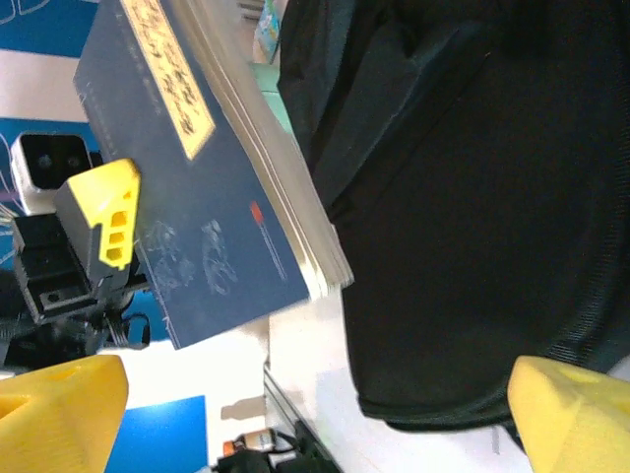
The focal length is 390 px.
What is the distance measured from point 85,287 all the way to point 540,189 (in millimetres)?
258

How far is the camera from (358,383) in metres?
0.326

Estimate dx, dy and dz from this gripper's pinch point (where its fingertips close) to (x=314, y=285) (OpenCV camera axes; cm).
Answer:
(-0.1, -1.6, 4.3)

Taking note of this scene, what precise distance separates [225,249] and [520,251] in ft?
0.441

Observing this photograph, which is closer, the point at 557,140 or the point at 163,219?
the point at 557,140

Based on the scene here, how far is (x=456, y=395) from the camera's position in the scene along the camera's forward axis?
209 mm

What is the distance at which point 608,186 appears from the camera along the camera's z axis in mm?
133

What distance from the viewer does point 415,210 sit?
254mm

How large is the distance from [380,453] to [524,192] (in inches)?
13.58

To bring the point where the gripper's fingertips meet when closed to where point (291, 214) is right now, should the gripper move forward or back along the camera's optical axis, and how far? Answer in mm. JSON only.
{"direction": "forward", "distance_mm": 46}

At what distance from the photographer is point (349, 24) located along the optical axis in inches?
11.13

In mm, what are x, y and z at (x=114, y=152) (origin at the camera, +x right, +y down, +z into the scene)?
(-115, -49, 223)

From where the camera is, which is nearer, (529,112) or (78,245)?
(529,112)

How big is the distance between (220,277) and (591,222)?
150 millimetres

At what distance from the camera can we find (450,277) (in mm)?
224

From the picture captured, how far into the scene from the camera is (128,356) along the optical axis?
2.367ft

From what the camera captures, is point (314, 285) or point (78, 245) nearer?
point (314, 285)

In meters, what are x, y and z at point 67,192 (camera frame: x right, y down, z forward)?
(-0.137, -0.025, 0.214)

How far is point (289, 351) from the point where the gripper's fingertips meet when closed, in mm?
608

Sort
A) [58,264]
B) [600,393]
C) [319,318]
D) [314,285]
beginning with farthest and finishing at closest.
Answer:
1. [319,318]
2. [58,264]
3. [314,285]
4. [600,393]

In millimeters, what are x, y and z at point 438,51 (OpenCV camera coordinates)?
(67, -98, 204)

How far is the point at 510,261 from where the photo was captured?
0.184 m

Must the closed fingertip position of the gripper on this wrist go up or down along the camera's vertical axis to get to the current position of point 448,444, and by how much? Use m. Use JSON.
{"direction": "down", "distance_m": 0.136}

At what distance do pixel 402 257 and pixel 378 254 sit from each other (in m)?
0.033

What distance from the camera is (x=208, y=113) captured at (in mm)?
154

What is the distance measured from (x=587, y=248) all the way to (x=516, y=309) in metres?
0.048

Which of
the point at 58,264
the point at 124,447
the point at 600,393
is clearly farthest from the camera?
the point at 124,447
